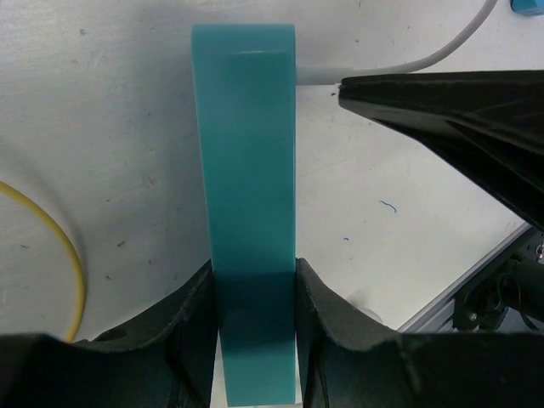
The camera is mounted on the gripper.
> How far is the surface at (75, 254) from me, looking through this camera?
5.1 inches
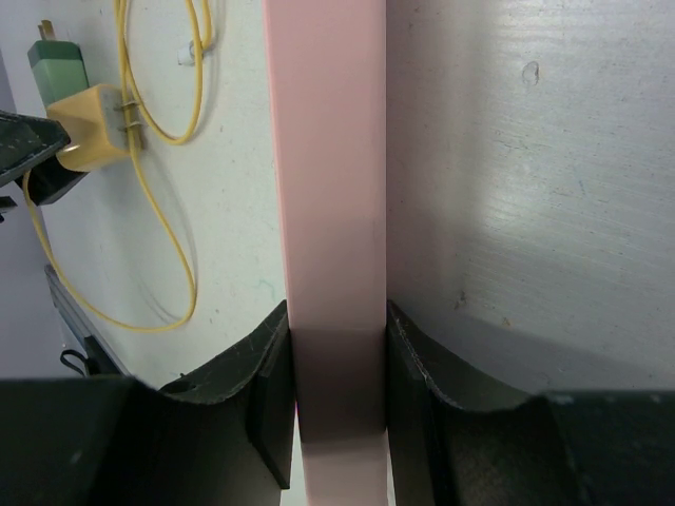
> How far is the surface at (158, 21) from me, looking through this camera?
7.6 inches
